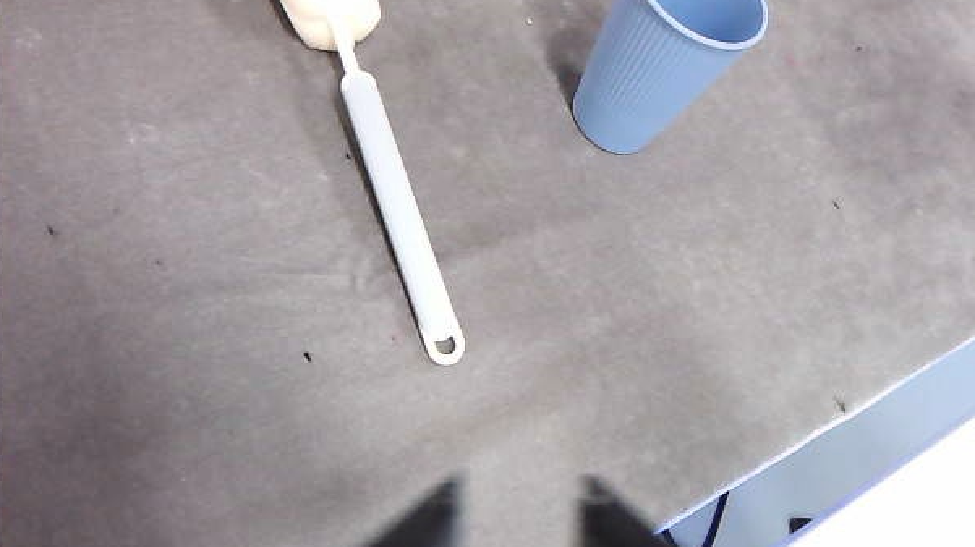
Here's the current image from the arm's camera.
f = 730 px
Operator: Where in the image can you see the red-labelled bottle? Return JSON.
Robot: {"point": null}
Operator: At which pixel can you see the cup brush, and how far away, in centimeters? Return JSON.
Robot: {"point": [366, 117], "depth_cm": 39}
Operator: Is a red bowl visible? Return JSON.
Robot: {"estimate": false}
